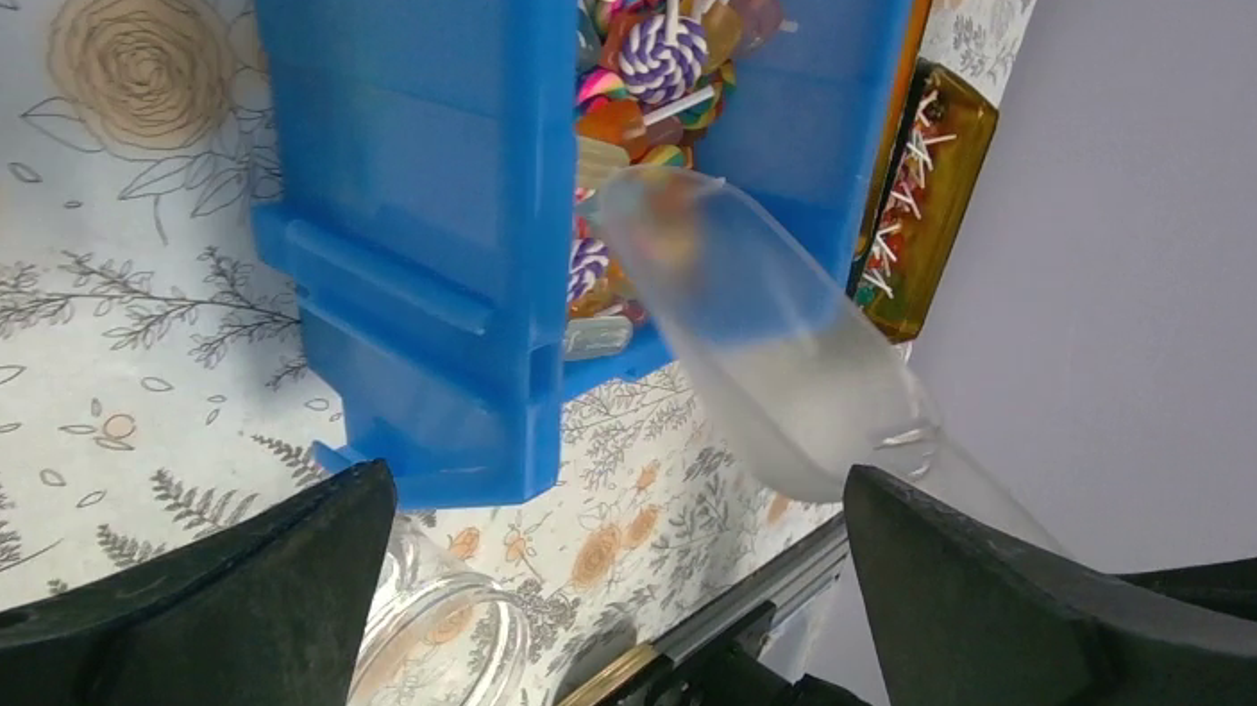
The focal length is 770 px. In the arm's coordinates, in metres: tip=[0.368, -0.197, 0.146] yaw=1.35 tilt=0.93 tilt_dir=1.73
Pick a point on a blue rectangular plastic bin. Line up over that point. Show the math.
Blue rectangular plastic bin: at (419, 33)
Going straight down, the gripper lands at: (532, 435)
Offset right in the picture: about 0.010 m (measured in the arm's xy plane; from this camera angle, the point appears left of the landing spot)
Offset up in the picture: about 0.073 m
Picture right, in the arm's axes = (cos(yaw), sin(yaw)) = (cos(1.35), sin(1.35)) = (0.219, 0.976)
Picture up, in the arm's axes = (-sin(yaw), cos(yaw)) = (-0.976, 0.219)
Move = offset right * picture right + offset up * picture up = 0.010 * (0.219, 0.976) + 0.073 * (-0.976, 0.219) = (-0.069, 0.026) m
New position = tip + move = (0.368, -0.197) + (-0.069, 0.026) = (0.299, -0.171) m
Distance to move = sqrt((-0.069)^2 + 0.026^2) = 0.074 m
Lined up to begin with (within 0.02 m)? 0.074 >= 0.02, so no
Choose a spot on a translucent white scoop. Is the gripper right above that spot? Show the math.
Translucent white scoop: at (809, 390)
Going straight down, the gripper lands at: (532, 435)
Offset right in the picture: about 0.080 m
Offset up in the picture: about -0.020 m (measured in the arm's xy plane; from this camera angle, the point appears above the landing spot)
Picture right, in the arm's axes = (cos(yaw), sin(yaw)) = (cos(1.35), sin(1.35)) = (0.219, 0.976)
Picture up, in the arm's axes = (-sin(yaw), cos(yaw)) = (-0.976, 0.219)
Move = offset right * picture right + offset up * picture up = 0.080 * (0.219, 0.976) + (-0.020) * (-0.976, 0.219) = (0.037, 0.074) m
New position = tip + move = (0.368, -0.197) + (0.037, 0.074) = (0.405, -0.123) m
Distance to move = sqrt(0.037^2 + 0.074^2) = 0.083 m
Lined up (within 0.02 m)? 0.083 >= 0.02, so no
